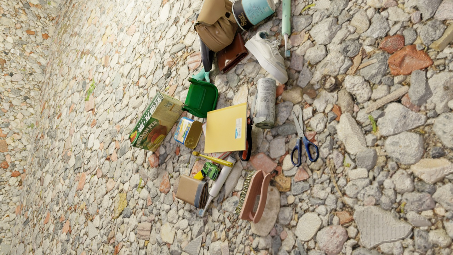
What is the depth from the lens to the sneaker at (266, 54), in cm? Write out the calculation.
Edges: (252, 36), (287, 80)
Actual size parallel to the image plane ≈ 17.1 cm
Size in the image = √((287 - 252)² + (80 - 36)²) = 56 px
Focal length ≈ 320 px
Distance = focal length · actual size / size in the image = 320 · 17.1 / 56 = 97.7 cm
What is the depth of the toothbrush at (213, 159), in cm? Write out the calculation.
Edges: (192, 153), (233, 165)
Actual size parallel to the image plane ≈ 13.9 cm
Size in the image = √((233 - 192)² + (165 - 153)²) = 43 px
Distance = focal length · actual size / size in the image = 320 · 13.9 / 43 = 103.4 cm
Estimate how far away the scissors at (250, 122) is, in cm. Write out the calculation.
Edges: (258, 92), (238, 155)
Actual size parallel to the image plane ≈ 19.6 cm
Size in the image = √((258 - 238)² + (155 - 92)²) = 66 px
Distance = focal length · actual size / size in the image = 320 · 19.6 / 66 = 95.0 cm
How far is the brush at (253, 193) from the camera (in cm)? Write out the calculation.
Edges: (262, 170), (246, 220)
Actual size parallel to the image plane ≈ 14.6 cm
Size in the image = √((262 - 246)² + (220 - 170)²) = 52 px
Distance = focal length · actual size / size in the image = 320 · 14.6 / 52 = 89.8 cm
